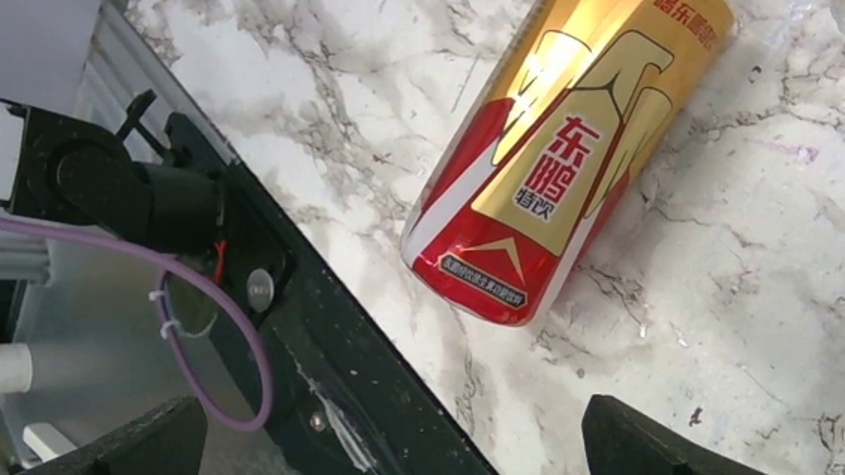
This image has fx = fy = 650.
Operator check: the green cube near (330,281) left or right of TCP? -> I can't tell, because I don't see any green cube.
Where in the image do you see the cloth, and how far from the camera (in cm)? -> I'd need a view that shows the cloth, and this one doesn't.
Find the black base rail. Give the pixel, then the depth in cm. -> (381,457), 38.3 centimeters
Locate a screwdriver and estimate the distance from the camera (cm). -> I don't see the screwdriver anywhere in the frame.
